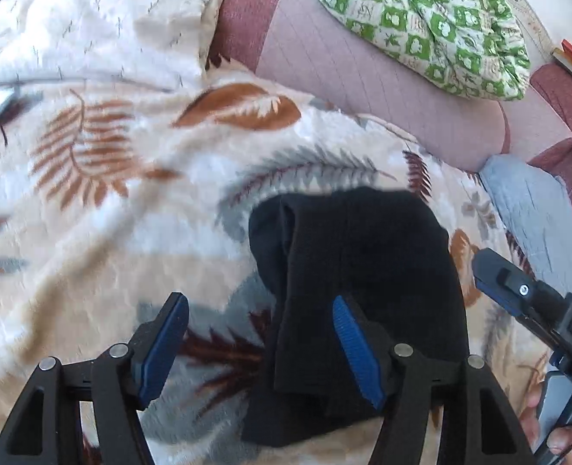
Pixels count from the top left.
Query: I need to know: is the spot at [264, 306] over 10 centimeters from the camera? (yes/no)
Result: Yes.
Query: Which is at less depth: the spot at [233, 67] or the spot at [248, 300]?
Result: spot at [248, 300]
Query: At what distance from the camera does the spot at [316, 67] appear (cm)?
Result: 36.1
Query: Tell me which of the spot at [322, 202] and the spot at [287, 107] is more distant from the lens.
Result: spot at [287, 107]
Query: Judge whether the spot at [100, 122] lies more than 50 centimeters away from the camera. (yes/no)
Result: No.
Query: Length of the straight line joining the spot at [322, 202] and the spot at [287, 107] (cm)?
Result: 21.7
